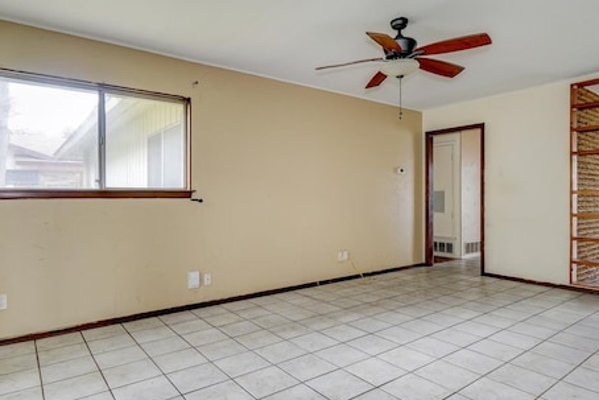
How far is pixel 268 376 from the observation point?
2.54 m

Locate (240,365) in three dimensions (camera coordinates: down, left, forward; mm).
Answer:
(1188, 423, 2725)

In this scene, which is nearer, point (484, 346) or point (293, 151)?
point (484, 346)

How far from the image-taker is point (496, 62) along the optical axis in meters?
4.17

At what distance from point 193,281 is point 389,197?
3371 mm

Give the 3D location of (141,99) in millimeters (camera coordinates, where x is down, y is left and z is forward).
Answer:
(-1036, 1629, 3925)

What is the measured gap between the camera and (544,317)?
376 cm

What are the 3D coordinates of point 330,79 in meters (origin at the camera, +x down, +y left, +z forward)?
(-1.53, -0.40, 4.82)

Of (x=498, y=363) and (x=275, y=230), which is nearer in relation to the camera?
(x=498, y=363)

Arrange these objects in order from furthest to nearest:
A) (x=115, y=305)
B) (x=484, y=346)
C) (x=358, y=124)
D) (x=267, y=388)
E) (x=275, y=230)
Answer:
(x=358, y=124), (x=275, y=230), (x=115, y=305), (x=484, y=346), (x=267, y=388)

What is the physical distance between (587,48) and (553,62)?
407mm

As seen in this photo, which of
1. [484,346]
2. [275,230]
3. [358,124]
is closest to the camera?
[484,346]

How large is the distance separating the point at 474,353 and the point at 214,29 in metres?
3.47

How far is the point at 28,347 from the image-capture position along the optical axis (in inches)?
121

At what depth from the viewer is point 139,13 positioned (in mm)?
3122

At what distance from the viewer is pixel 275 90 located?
4765 mm

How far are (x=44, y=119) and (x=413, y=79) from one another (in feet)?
13.3

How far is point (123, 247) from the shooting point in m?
3.68

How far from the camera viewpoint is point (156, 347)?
305cm

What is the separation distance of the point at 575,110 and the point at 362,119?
8.89ft

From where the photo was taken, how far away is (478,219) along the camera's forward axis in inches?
305

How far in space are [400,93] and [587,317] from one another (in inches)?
136

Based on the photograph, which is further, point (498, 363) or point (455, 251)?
point (455, 251)
